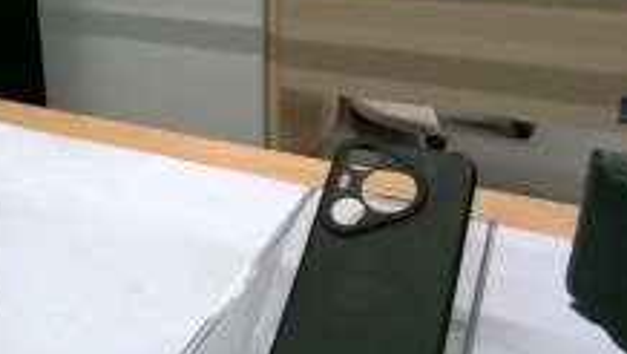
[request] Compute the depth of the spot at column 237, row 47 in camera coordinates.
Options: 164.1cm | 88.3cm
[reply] 164.1cm
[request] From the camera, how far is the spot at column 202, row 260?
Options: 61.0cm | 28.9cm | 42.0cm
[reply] 42.0cm
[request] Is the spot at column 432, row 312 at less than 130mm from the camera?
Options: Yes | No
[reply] No
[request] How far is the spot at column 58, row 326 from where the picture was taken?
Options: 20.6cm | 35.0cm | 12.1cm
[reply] 35.0cm
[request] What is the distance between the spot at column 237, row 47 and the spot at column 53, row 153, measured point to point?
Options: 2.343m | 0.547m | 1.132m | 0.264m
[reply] 1.132m
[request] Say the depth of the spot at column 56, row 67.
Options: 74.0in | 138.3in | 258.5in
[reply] 74.0in
